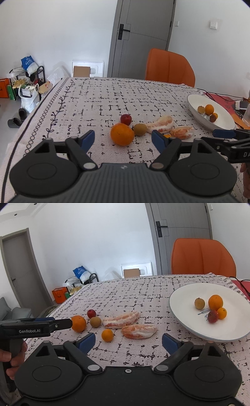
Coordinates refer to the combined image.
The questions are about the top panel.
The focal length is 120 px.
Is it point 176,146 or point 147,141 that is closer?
point 176,146

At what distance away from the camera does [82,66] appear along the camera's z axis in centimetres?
151.8

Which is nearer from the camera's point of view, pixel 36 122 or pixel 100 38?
pixel 36 122

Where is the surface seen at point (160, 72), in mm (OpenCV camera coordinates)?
(249, -216, 760)

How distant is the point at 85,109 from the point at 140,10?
1.672m

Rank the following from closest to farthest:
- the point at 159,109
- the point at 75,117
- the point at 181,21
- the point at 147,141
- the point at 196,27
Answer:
the point at 147,141, the point at 75,117, the point at 159,109, the point at 196,27, the point at 181,21

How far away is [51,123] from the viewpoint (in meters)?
0.208

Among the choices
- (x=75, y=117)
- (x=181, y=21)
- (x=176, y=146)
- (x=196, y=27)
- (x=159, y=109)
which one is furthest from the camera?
(x=181, y=21)

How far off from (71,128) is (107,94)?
0.171 m

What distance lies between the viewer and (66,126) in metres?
0.212

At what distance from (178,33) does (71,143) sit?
1799 millimetres

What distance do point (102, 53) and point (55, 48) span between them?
706 millimetres

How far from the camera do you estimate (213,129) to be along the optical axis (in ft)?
0.802

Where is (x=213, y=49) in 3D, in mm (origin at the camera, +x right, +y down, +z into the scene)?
(889, -541, 797)

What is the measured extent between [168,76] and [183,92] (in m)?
0.405

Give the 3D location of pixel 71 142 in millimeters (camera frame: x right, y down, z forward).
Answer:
(-44, 33, 87)

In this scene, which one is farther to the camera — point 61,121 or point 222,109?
point 222,109

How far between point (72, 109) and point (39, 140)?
0.118m

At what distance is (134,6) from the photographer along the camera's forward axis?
3.902 ft

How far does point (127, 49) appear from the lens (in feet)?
5.013

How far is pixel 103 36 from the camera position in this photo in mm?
1379

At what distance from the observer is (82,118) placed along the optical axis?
24.1 centimetres

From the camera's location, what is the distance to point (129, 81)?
0.479 metres
